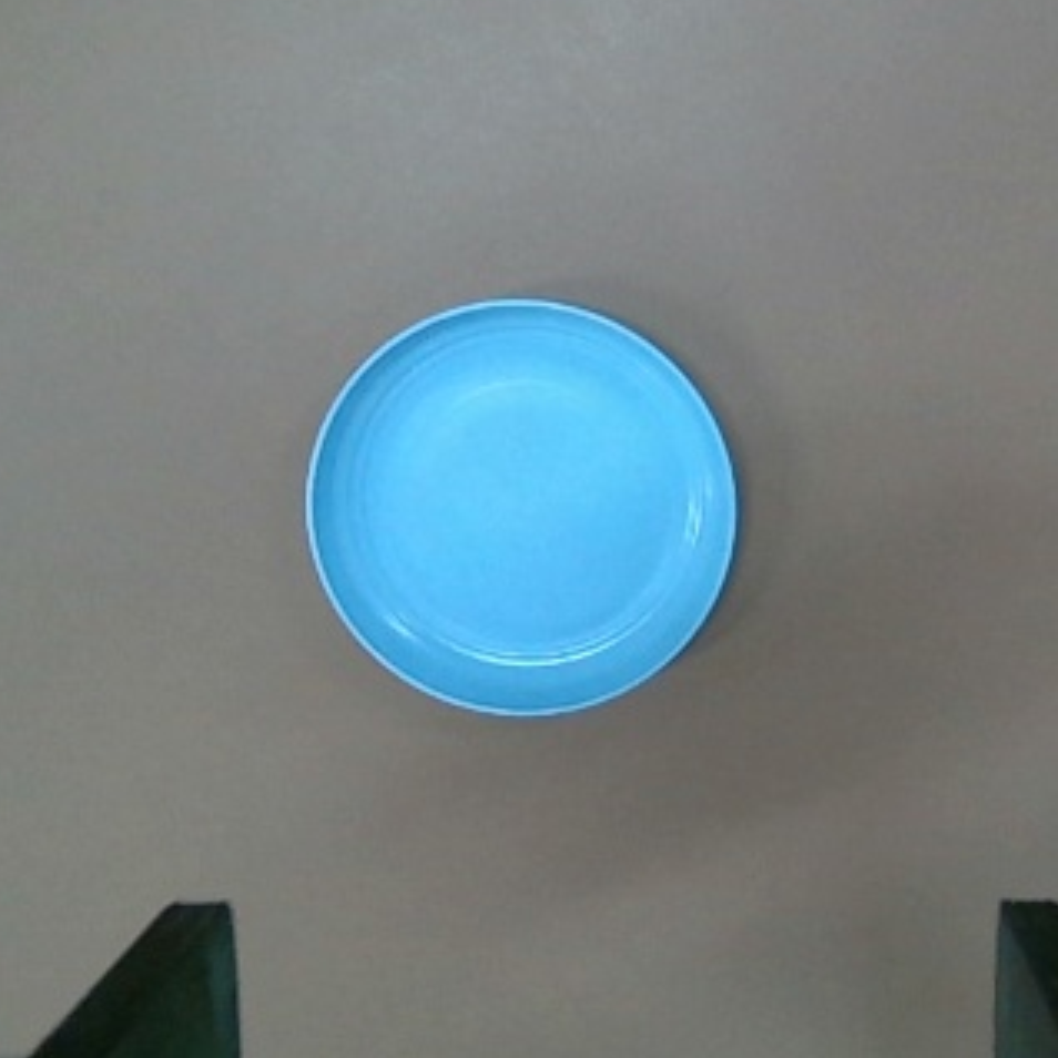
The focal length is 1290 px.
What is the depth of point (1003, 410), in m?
0.618
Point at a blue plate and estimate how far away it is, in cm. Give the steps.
Pixel: (517, 474)
Opposite edges: (307, 507), (733, 507)
Span in the image = 733 - 307 = 426 px
Real span ≈ 19.7 cm
Depth = focal length * real span / span in the image = 1290 * 19.7 / 426 = 59.7 cm
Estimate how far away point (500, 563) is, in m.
0.618
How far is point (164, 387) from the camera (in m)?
0.604
